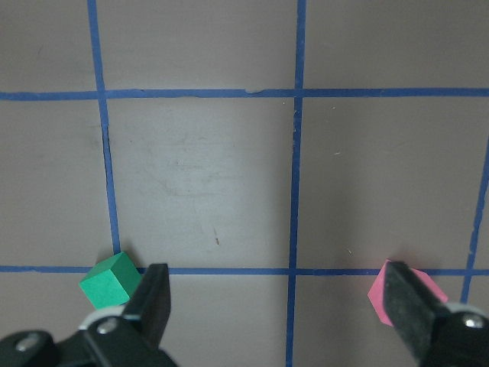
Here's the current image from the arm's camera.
the green cube seen at column 109, row 284 gripper-relative location	Left 7.5 inches / down 5.6 inches / forward 9.9 inches.
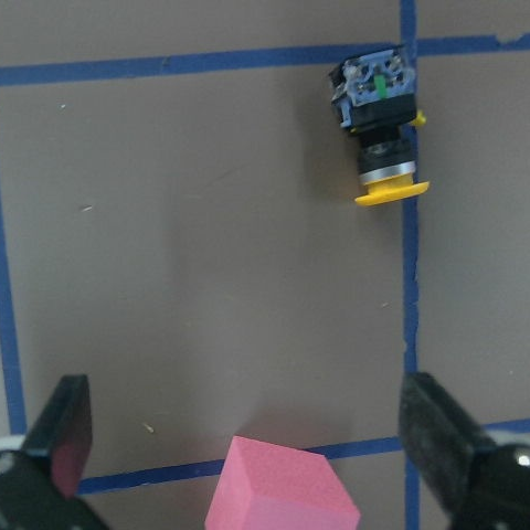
the pink cube seen at column 272, row 486 gripper-relative location	Right 0.8 inches / down 3.8 inches / forward 3.6 inches.
